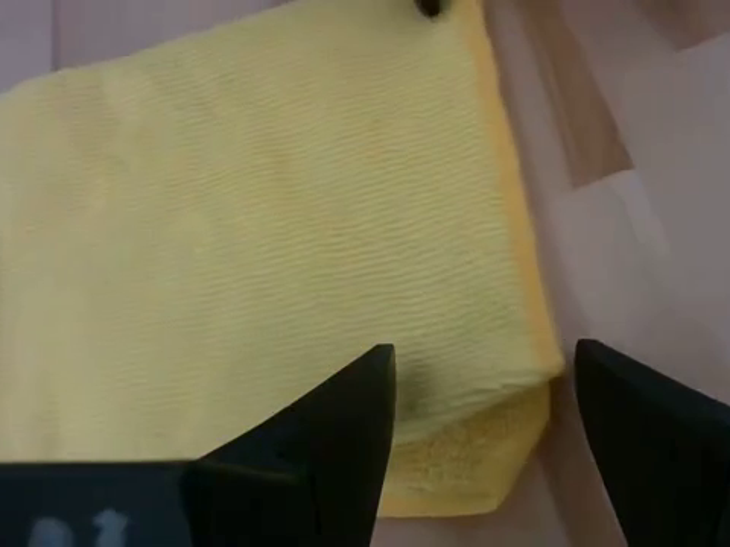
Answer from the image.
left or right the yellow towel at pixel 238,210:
Left.
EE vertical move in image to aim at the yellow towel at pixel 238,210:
Up.
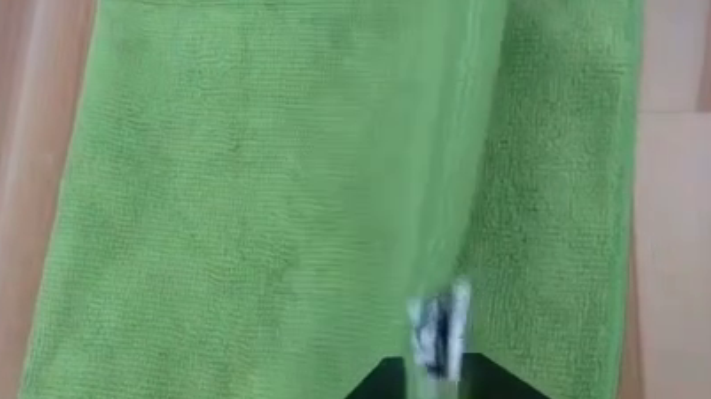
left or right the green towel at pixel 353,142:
Left.
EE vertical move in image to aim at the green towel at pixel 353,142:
Up.
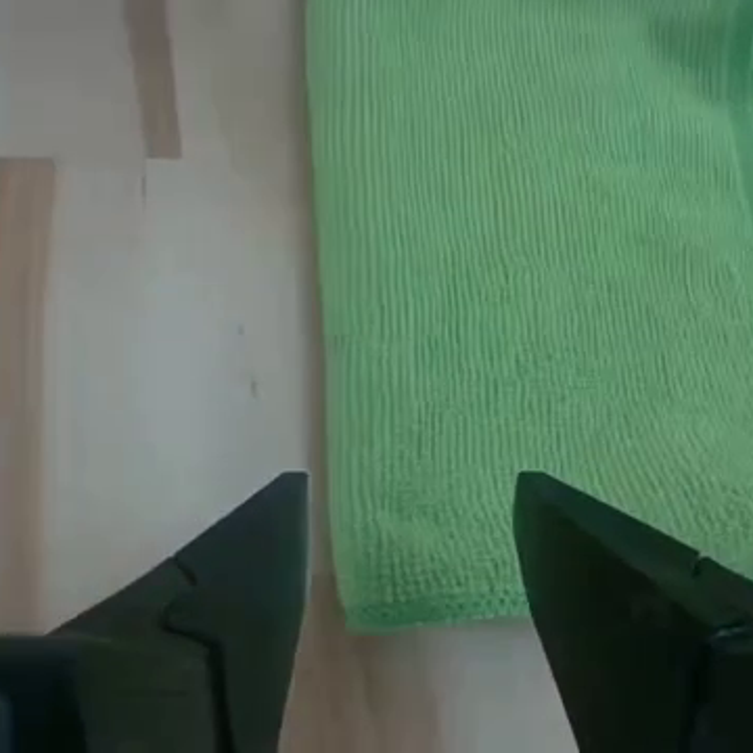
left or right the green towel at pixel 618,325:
Right.
